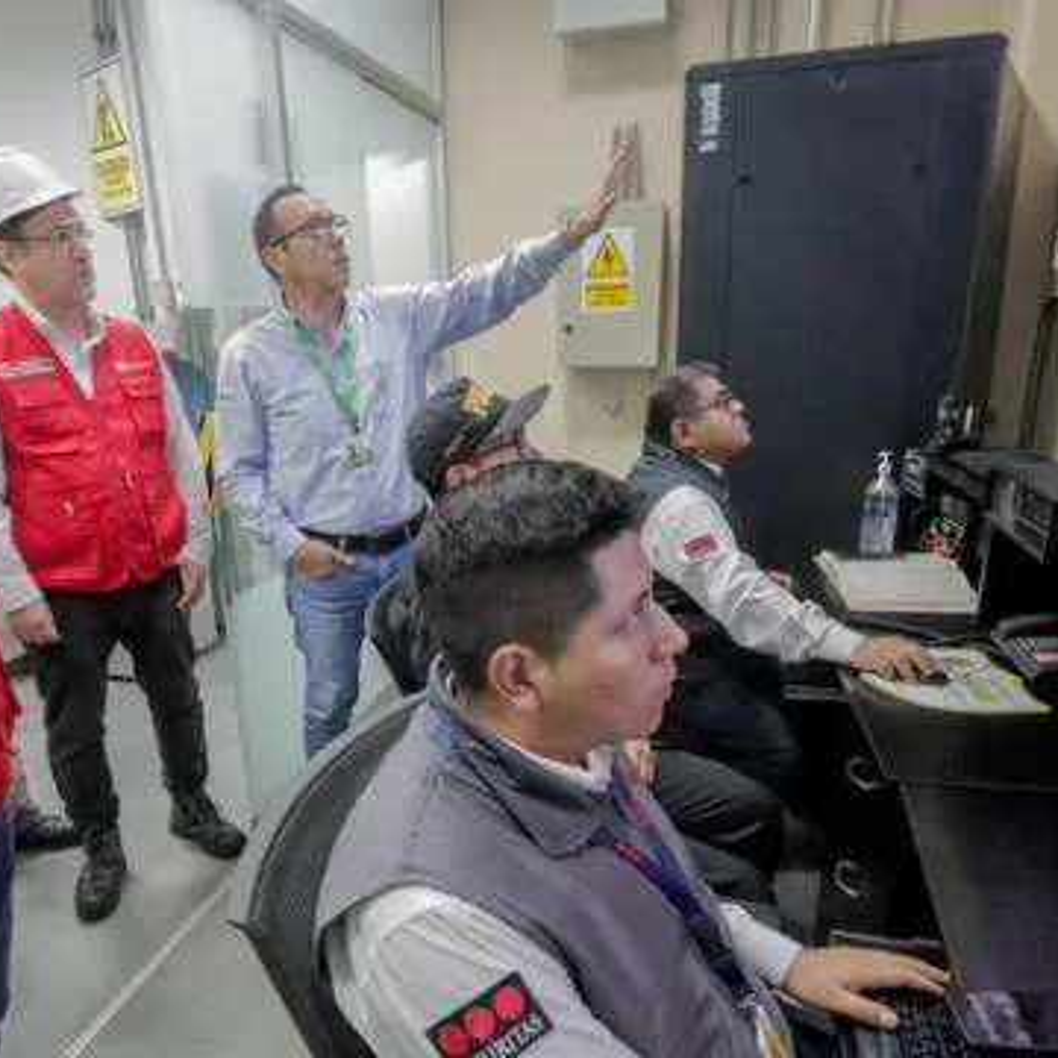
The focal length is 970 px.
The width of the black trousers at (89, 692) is 33 cm.
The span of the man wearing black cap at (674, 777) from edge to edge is 55 cm.
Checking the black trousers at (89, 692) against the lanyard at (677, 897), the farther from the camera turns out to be the black trousers.
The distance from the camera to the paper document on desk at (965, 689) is 151 cm.
